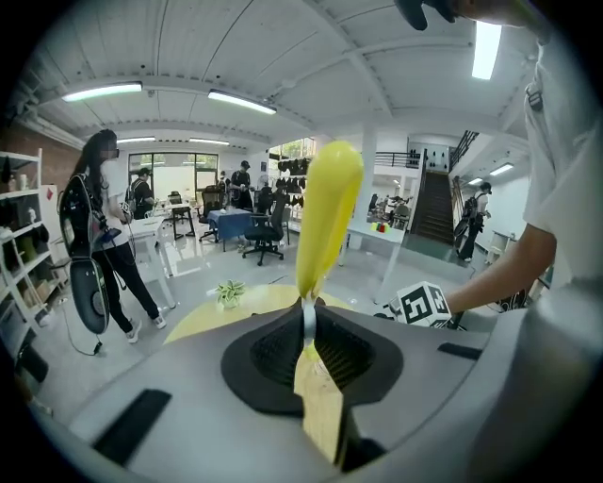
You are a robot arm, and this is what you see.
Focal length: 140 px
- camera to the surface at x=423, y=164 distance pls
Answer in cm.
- 283 centimetres from the camera.
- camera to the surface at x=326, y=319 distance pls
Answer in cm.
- 9 centimetres from the camera.
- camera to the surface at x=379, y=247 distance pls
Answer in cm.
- 297 centimetres from the camera.
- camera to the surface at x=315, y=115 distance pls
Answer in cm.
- 268 centimetres from the camera.
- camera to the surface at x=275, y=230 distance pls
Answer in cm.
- 216 centimetres from the camera.
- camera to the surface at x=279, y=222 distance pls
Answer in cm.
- 213 centimetres from the camera.
